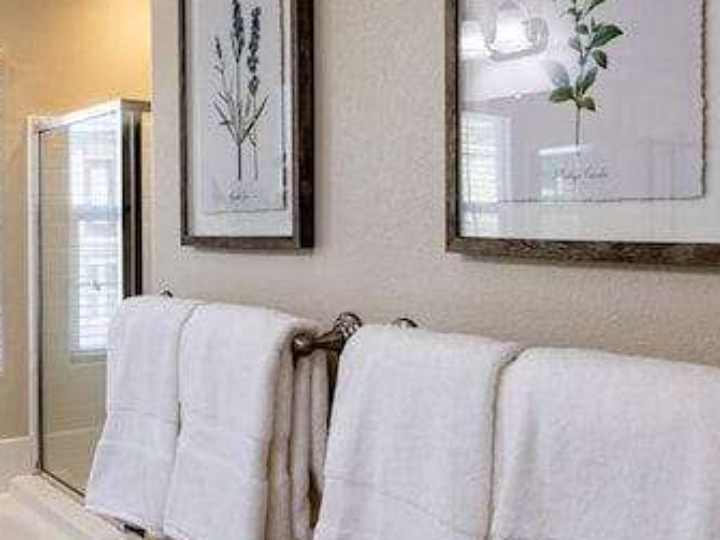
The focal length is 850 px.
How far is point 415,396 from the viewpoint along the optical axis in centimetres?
92

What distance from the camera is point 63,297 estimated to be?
3039mm

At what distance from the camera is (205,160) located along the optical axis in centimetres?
155

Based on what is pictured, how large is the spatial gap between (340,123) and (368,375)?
1.40ft

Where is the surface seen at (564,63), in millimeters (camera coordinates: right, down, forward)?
(216, -218, 880)

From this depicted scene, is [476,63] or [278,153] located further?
[278,153]

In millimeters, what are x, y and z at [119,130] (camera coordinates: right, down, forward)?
(-700, -411, 2555)

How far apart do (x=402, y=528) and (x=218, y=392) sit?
427mm

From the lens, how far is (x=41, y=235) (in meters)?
3.18

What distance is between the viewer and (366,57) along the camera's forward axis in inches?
47.1

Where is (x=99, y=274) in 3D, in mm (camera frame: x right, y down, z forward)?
(-807, 11, 2749)

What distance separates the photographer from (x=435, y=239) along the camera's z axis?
1.10 metres

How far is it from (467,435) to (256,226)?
2.19 feet

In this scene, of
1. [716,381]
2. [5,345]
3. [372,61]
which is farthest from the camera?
[5,345]

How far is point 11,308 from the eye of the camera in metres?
3.33

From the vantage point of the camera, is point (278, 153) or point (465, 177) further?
point (278, 153)

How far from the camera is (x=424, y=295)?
3.67 feet

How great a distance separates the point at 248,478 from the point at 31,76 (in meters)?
2.60

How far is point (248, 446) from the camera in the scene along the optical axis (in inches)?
46.2

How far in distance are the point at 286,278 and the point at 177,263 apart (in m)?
0.39

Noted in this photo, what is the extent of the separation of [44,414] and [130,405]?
76.5 inches

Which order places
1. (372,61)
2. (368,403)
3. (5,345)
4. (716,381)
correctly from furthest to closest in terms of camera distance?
(5,345), (372,61), (368,403), (716,381)

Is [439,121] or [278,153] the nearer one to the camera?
[439,121]
